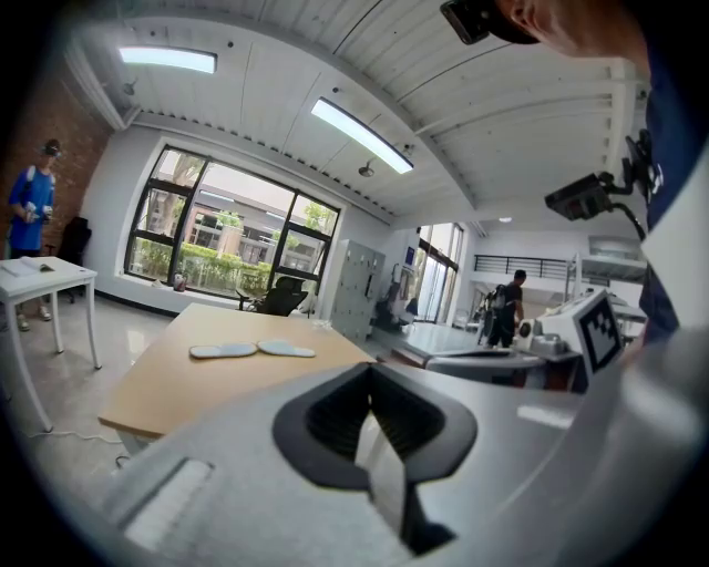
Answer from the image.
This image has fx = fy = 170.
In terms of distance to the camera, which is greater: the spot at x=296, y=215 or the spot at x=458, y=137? the spot at x=296, y=215
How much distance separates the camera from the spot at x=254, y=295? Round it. 2.7 m
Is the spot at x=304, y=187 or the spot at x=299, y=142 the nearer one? the spot at x=299, y=142
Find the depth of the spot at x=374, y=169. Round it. 2.2 m
